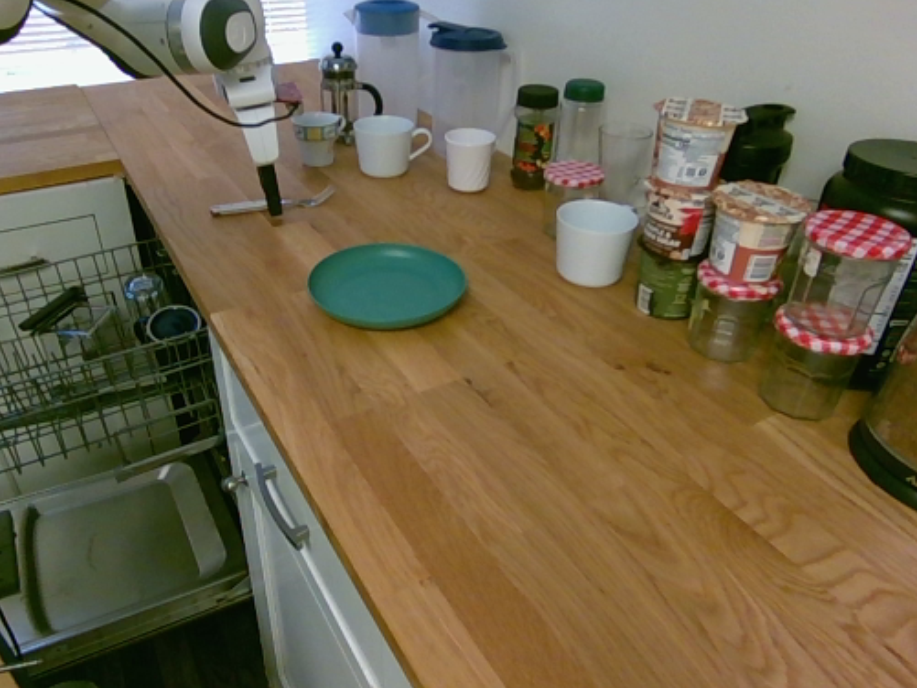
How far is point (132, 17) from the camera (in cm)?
86.4
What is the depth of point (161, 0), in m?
0.862
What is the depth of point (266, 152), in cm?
96.3
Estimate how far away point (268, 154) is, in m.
0.965
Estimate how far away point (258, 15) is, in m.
0.939
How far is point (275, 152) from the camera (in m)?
0.967
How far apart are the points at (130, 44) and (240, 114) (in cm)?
15.3
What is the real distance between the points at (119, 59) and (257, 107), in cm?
17.6
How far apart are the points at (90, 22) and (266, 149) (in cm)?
25.4
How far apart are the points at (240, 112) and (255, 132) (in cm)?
3.2
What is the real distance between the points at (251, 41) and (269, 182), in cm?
20.1
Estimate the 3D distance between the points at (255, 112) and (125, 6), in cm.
19.5
